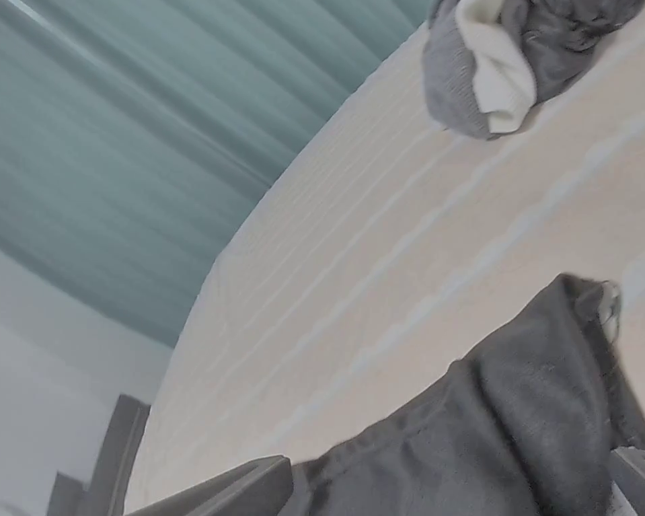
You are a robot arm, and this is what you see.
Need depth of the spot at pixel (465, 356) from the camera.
6.0in.
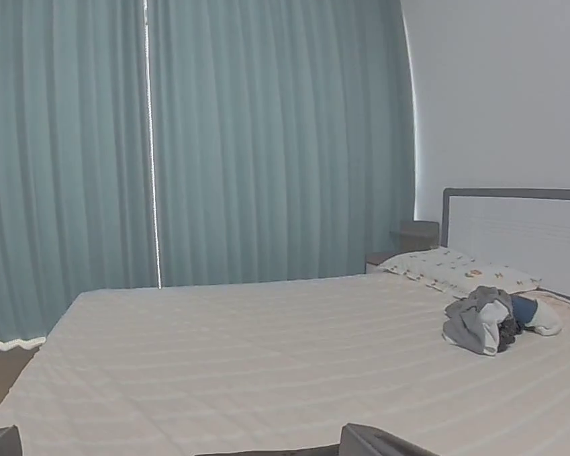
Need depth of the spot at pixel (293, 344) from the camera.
38.4in.
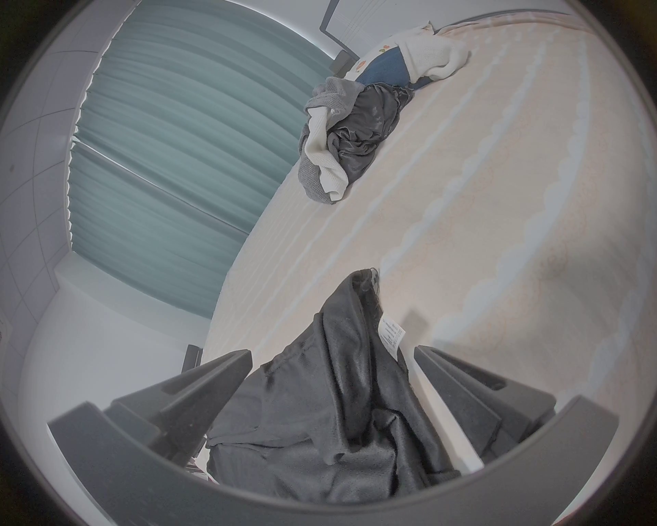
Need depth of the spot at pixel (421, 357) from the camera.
3.2in.
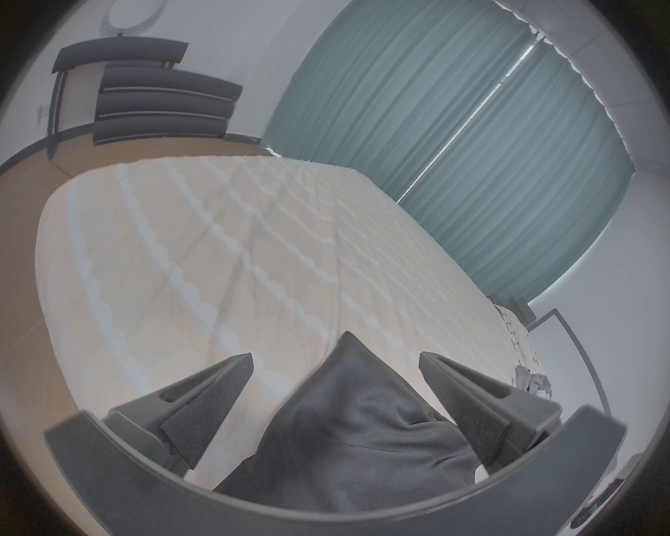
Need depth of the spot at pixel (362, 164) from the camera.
58.6in.
